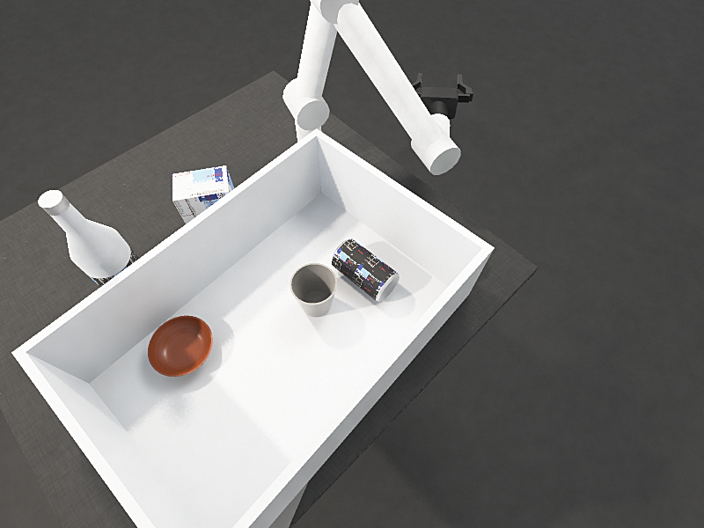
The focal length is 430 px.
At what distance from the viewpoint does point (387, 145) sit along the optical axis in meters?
2.085

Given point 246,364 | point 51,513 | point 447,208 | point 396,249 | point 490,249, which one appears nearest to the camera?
point 490,249

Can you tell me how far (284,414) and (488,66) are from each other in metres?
2.341

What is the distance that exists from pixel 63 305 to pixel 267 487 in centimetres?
51.9

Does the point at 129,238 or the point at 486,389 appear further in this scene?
the point at 486,389

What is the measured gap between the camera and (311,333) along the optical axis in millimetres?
784

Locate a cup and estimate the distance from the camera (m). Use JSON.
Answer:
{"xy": [314, 288], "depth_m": 0.819}

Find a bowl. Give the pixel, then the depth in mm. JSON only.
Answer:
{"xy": [179, 346], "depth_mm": 766}

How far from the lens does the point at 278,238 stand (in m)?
0.890

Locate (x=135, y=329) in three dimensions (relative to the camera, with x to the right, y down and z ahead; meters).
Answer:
(-0.377, 0.115, 0.745)

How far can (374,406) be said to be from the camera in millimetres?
722

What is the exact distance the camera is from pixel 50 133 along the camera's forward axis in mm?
2116

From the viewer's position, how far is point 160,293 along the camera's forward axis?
737mm

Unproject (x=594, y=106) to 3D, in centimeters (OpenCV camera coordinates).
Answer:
(127.1, -82.8, 223.6)

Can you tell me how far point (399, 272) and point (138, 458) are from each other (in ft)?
1.773

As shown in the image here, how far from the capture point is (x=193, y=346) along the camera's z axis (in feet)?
2.515

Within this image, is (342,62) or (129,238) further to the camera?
(342,62)

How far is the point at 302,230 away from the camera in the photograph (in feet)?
2.953

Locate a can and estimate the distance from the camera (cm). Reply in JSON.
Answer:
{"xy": [364, 269], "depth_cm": 78.0}

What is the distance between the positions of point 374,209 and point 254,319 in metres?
0.312
